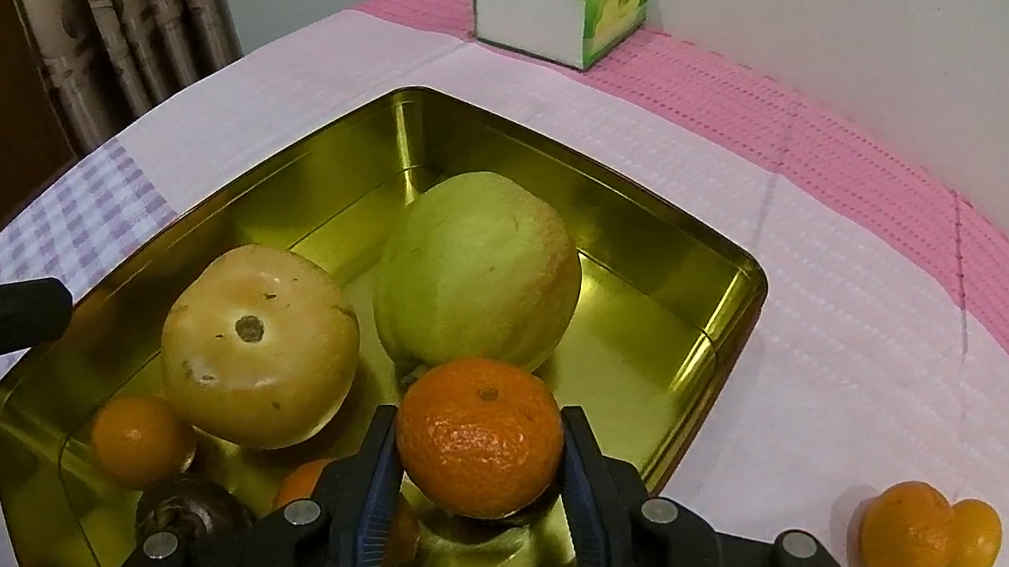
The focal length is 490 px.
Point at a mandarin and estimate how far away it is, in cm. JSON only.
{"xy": [481, 447], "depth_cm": 9.3}
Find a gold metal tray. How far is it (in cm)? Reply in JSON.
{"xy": [670, 226], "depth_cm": 15.8}
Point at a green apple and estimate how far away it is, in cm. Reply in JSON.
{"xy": [477, 281], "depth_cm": 12.8}
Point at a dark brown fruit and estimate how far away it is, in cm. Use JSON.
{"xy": [189, 510], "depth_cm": 11.6}
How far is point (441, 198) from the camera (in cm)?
14.3
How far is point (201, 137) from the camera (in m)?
0.28
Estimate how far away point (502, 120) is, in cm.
18.7
